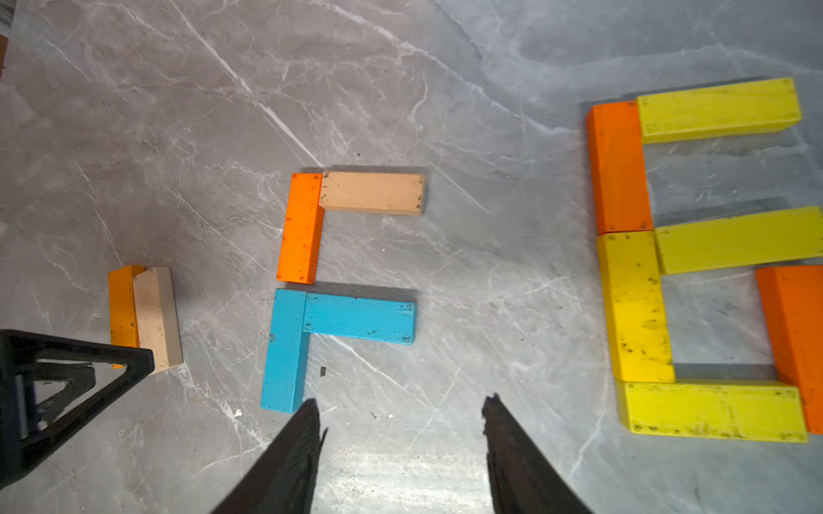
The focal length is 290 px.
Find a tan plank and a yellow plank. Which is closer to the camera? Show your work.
Tan plank: pixel (384, 193), depth ~ 23.6 cm
Yellow plank: pixel (713, 113), depth ~ 19.5 cm
Depths: 19.5 < 23.6
Answer: yellow plank
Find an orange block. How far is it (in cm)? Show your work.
Pixel: (613, 120)
Endpoints: (612, 103), (625, 231)
Apparent size = sqrt((625 - 612)**2 + (231 - 103)**2) = 129 px
Physical size ~ 8.9 cm
Depth = focal length * physical size / apparent size = 290 * 8.9 / 129 = 20.0 cm
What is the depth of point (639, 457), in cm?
18.9
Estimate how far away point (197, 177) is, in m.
0.295
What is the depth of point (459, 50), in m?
0.256
